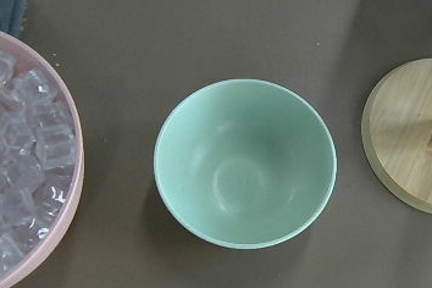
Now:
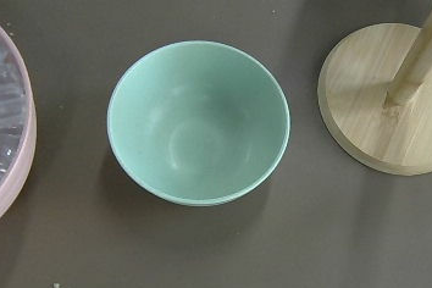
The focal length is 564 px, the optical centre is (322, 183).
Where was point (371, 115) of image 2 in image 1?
[416, 153]
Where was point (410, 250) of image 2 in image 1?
out of view
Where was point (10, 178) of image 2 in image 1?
[59, 224]
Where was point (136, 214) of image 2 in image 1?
[177, 251]
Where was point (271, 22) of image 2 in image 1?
[315, 55]
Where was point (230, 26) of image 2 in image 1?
[274, 58]
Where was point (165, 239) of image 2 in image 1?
[206, 278]
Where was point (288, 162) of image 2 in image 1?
[331, 201]
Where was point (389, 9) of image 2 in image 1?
out of view
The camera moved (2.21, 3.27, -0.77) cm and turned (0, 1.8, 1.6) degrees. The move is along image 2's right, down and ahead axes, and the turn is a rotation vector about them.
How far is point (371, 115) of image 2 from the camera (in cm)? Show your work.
Match in image 1: (416, 153)
Lens distortion: small
With the camera's turn undone = (416, 153) rotated by (0, -1.8, -1.6) degrees = (397, 151)
Disparity in y = 151 - 115 = 36 px
Pixels from centre = 151 - 183 = -32 px
Depth = (focal length · move down - pixels from centre · move ahead) / disparity = (564 · 3.27 - (-32) · (-0.77)) / 36 = (1844.28 - 24.64) / 36 = 1819.64 / 36 = 50.5 cm
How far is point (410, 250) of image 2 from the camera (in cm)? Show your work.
Match in image 1: out of view, so can't triangulate
Estimated depth ≈ 47.9 cm
